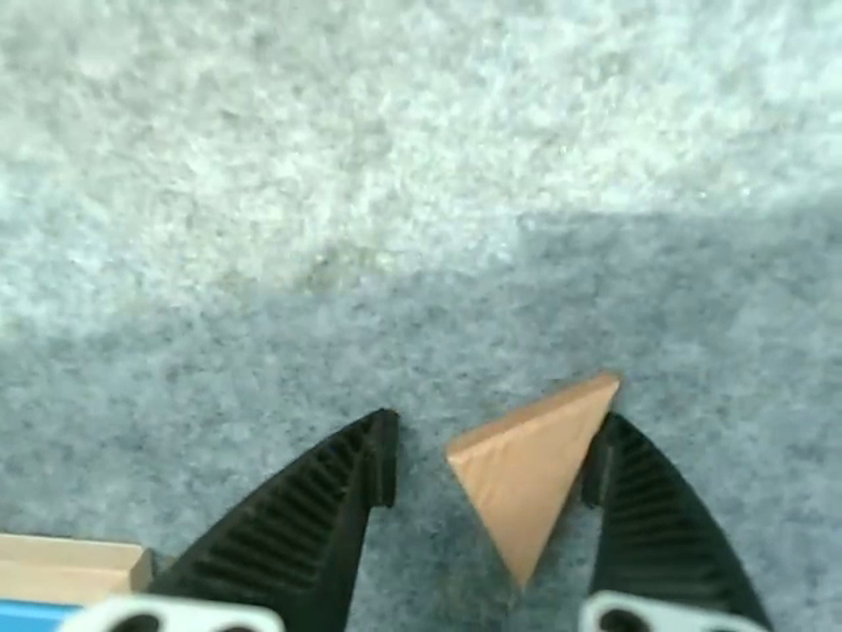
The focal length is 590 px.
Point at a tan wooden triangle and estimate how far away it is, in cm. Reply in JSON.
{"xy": [516, 464], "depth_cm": 10.3}
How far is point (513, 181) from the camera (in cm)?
9.5
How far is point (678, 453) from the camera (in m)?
0.112
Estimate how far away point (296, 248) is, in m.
0.102
